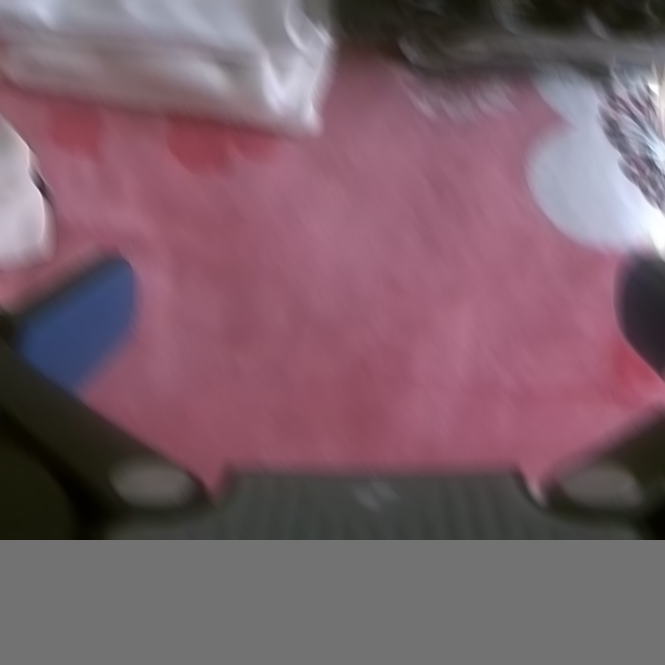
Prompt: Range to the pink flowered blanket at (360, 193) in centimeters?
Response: 46

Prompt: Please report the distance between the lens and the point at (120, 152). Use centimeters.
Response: 47

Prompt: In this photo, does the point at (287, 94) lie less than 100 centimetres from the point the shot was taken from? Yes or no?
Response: Yes.

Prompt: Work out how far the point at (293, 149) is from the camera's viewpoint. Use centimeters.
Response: 48

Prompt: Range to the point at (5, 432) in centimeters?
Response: 7

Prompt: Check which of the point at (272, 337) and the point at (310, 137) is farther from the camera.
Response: point at (310, 137)

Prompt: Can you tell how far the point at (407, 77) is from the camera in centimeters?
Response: 51

